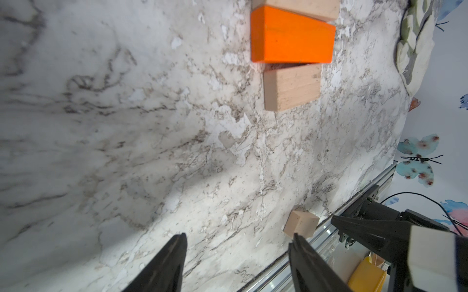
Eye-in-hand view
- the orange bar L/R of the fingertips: Right.
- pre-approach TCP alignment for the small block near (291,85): Right by 2 in, up by 3 in.
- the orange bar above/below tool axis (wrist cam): Up by 4 in.
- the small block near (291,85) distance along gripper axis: 3 in.
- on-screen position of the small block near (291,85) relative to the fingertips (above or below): Above.
